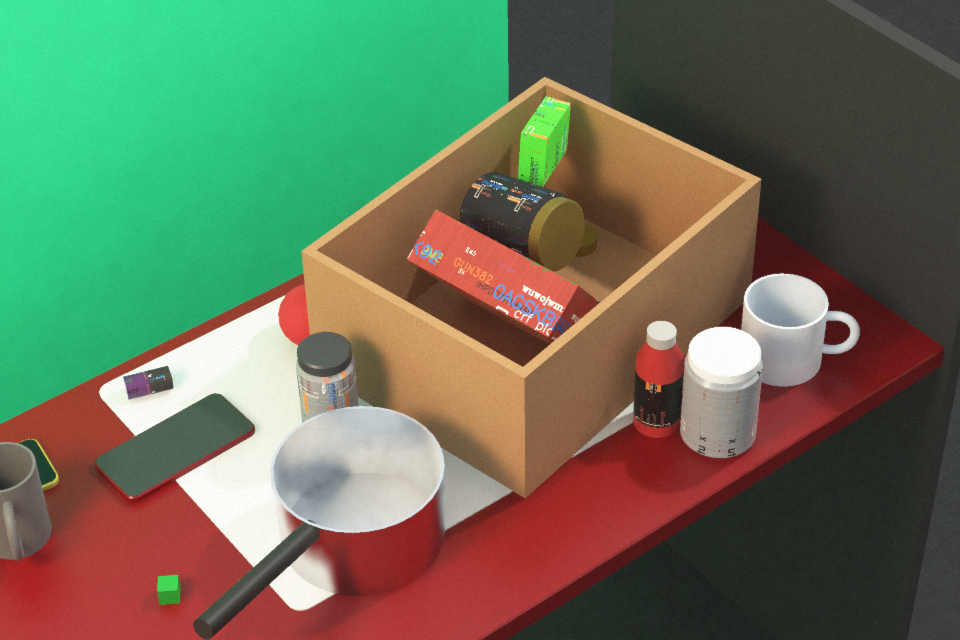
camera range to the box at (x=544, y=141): 2.2 m
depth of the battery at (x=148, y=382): 2.2 m
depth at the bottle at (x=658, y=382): 2.1 m
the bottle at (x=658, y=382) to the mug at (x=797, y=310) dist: 0.2 m
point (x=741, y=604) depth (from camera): 2.8 m
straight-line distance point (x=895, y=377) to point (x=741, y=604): 0.7 m
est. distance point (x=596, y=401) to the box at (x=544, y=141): 0.3 m
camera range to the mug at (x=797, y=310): 2.2 m
